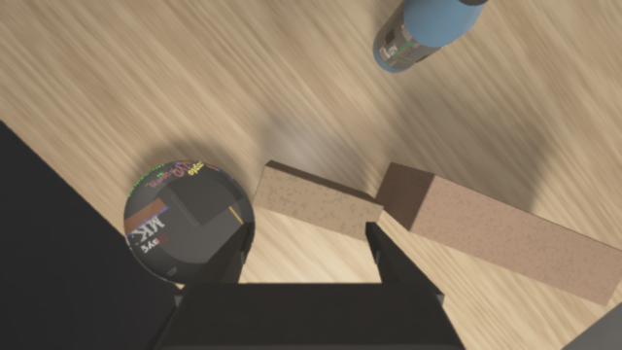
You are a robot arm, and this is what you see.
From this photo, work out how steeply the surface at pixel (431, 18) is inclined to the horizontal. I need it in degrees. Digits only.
68

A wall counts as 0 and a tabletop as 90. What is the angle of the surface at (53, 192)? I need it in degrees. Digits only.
90

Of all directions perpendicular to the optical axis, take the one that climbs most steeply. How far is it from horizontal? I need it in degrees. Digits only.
8

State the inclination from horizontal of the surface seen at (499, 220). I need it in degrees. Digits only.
0

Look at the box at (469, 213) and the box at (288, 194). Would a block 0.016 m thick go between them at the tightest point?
no

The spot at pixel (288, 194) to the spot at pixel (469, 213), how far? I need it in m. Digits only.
0.143

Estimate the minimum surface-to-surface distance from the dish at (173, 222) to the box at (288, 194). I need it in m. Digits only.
0.008

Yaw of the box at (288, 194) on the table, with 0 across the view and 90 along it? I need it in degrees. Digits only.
20

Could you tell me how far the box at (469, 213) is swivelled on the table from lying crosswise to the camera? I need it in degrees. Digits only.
22

